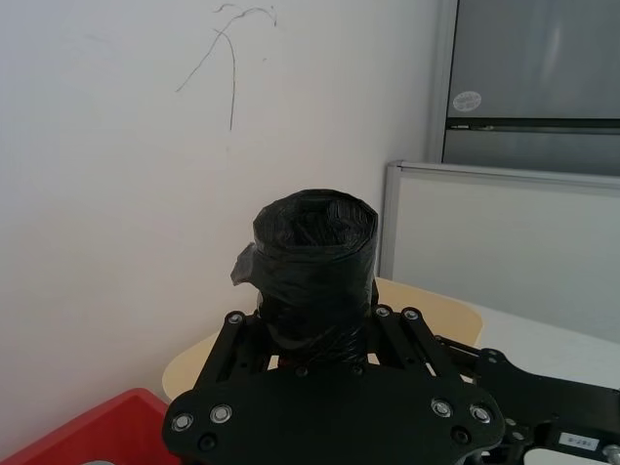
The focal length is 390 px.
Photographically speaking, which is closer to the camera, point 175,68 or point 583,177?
point 175,68

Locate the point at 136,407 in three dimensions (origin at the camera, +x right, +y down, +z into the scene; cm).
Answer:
(-16.8, 16.9, 36.7)

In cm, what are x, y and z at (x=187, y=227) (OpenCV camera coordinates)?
(-13.7, -0.6, 43.1)

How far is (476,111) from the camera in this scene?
0.834m

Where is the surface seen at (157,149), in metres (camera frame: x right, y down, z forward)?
(-0.150, -0.081, 0.376)

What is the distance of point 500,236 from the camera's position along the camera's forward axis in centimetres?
67.3

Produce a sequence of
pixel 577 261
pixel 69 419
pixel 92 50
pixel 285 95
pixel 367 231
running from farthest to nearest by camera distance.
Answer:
pixel 577 261 → pixel 285 95 → pixel 69 419 → pixel 92 50 → pixel 367 231

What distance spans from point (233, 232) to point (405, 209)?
390mm

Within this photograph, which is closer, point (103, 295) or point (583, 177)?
point (103, 295)

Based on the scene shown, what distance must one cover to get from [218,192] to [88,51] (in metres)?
0.190

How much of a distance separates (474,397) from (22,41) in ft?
1.158

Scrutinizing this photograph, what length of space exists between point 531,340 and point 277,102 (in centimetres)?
52.2

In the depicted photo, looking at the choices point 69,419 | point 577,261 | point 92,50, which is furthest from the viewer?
point 577,261

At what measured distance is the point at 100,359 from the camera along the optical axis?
38.0 cm

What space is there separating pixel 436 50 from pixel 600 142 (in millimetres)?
368

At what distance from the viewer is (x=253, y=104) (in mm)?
456

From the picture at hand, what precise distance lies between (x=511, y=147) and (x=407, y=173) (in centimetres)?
26.5

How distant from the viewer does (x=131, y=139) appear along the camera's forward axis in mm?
353

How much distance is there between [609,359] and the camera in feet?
1.827

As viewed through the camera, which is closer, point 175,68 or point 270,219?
point 270,219

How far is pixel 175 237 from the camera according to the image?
42.1 centimetres

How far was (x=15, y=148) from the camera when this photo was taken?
0.934 ft

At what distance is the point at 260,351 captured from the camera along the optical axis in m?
0.146
